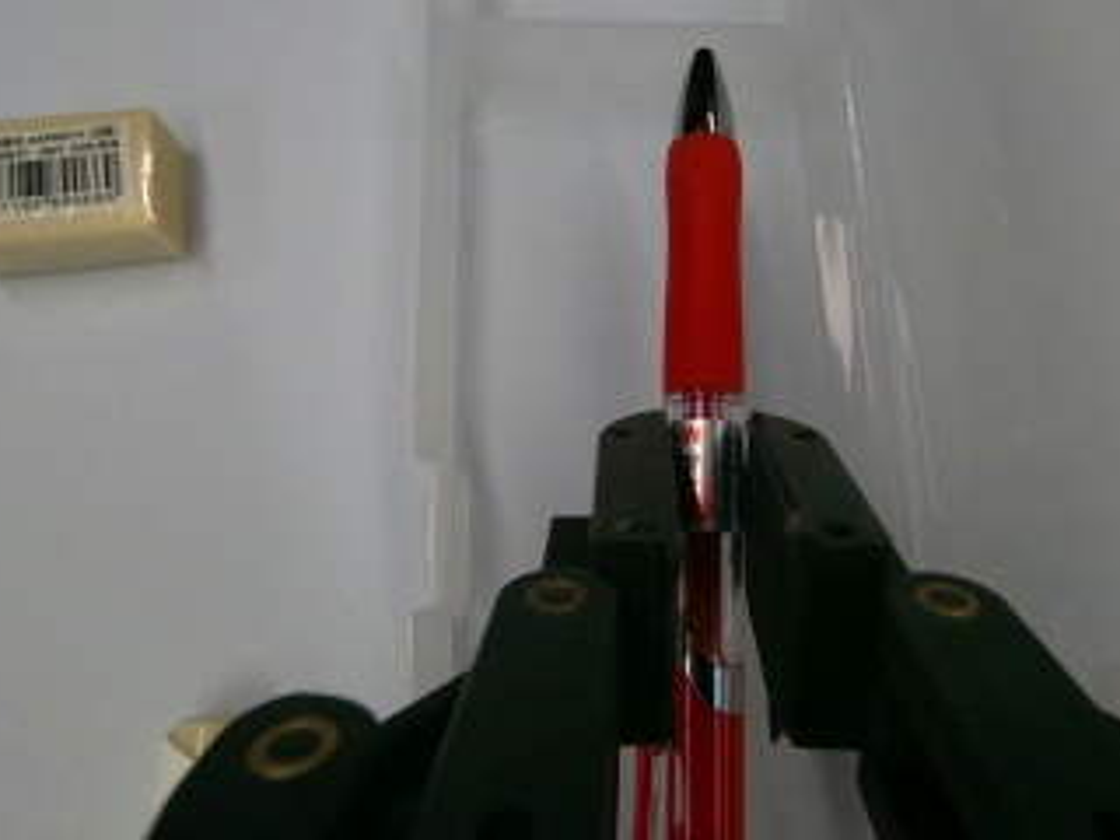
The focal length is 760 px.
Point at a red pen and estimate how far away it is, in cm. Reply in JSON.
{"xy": [687, 778], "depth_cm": 8.4}
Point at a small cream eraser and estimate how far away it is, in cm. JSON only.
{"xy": [61, 187], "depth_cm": 12.1}
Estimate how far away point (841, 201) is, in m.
0.146
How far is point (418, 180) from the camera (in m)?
0.140
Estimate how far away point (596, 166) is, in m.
0.144
